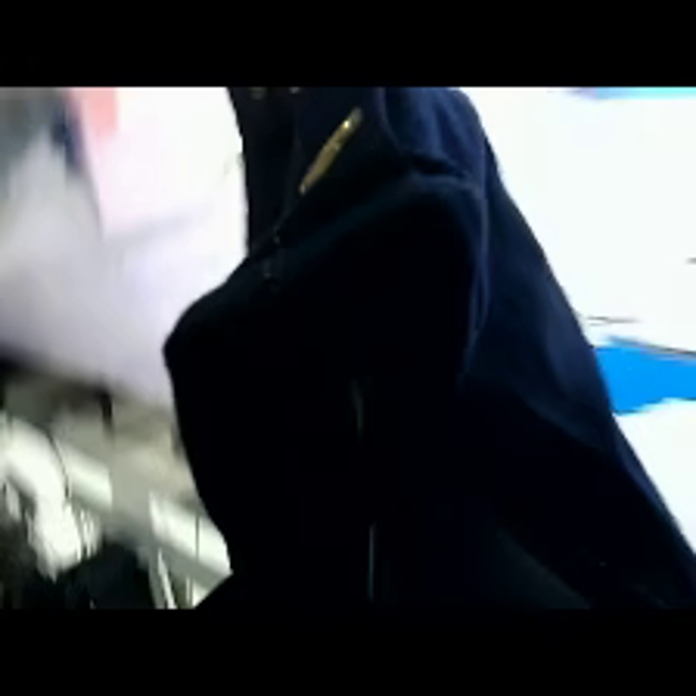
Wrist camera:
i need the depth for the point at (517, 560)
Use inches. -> 4.4 inches
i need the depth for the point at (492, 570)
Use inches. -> 4.3 inches
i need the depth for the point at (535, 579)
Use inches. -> 4.2 inches
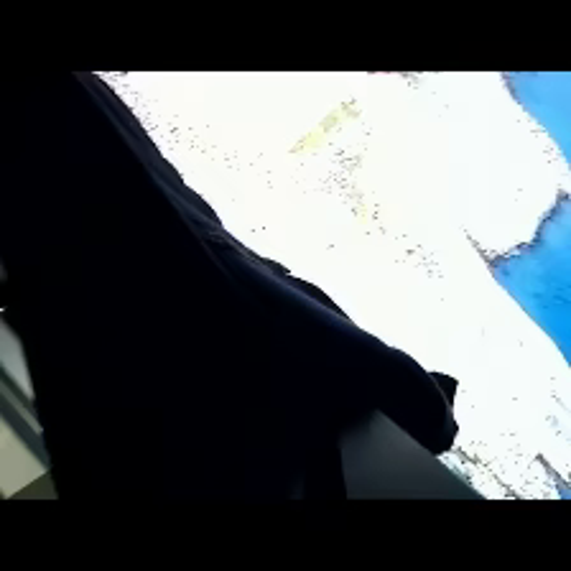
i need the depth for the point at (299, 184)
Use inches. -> 18.3 inches
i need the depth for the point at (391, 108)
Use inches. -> 18.1 inches
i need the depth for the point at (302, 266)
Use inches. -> 18.3 inches
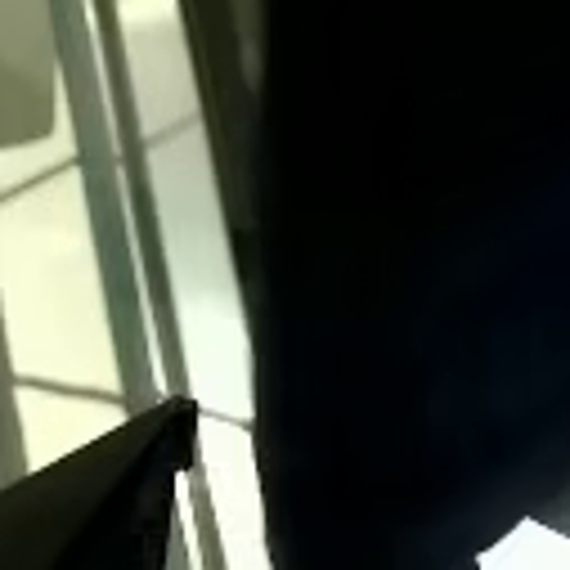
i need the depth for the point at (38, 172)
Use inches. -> 14.4 inches
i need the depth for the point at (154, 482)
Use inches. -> 5.8 inches
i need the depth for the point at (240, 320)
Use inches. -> 13.6 inches
